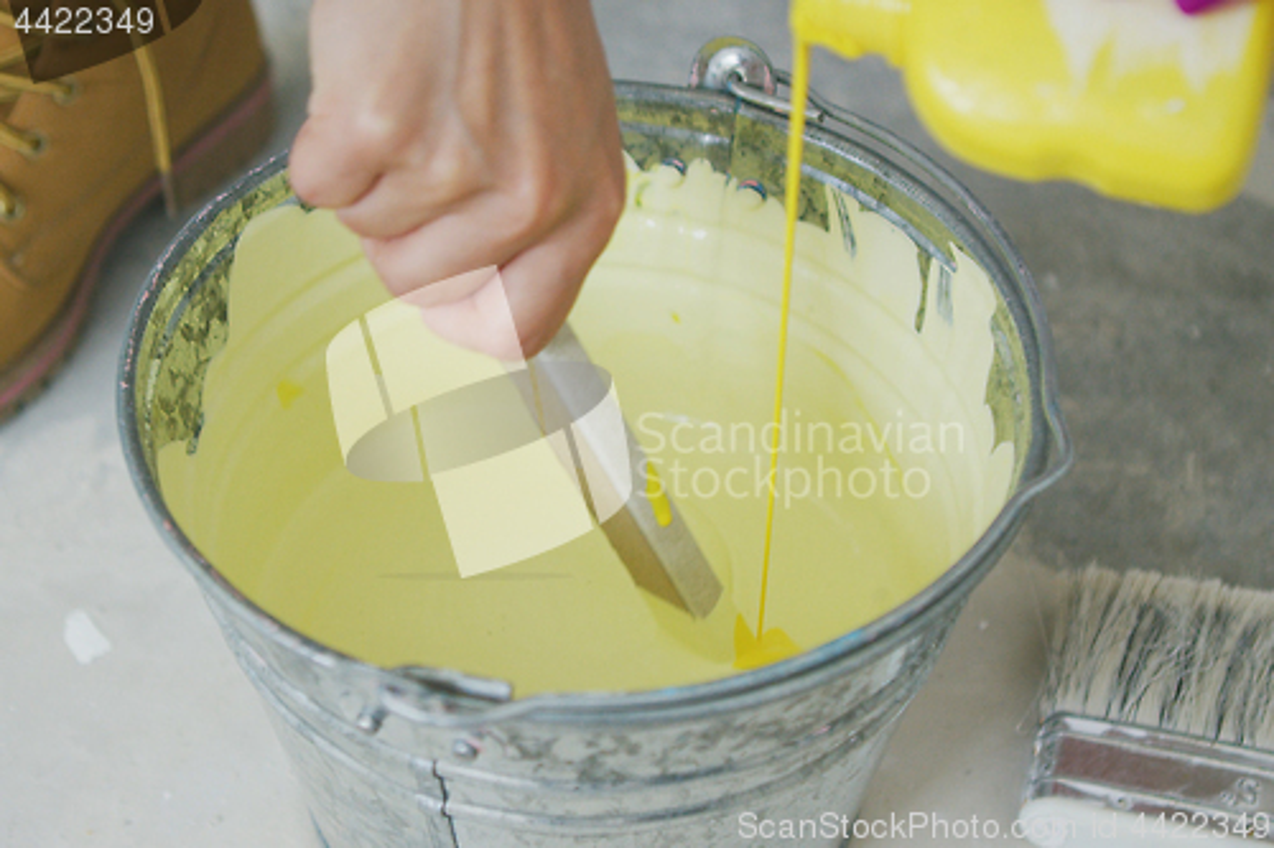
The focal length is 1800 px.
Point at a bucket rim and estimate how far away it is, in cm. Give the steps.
Pixel: (684, 693)
Edge pixels: (164, 533), (1073, 449)
Size in pixels = √((1073 - 164)² + (533 - 449)²) = 913 px
Physical size ≈ 28.0 cm
Depth = focal length · physical size / size in pixels = 1800 · 28.0 / 913 = 55.2 cm
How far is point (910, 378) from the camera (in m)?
0.759
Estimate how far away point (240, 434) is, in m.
0.736
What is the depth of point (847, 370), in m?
0.798
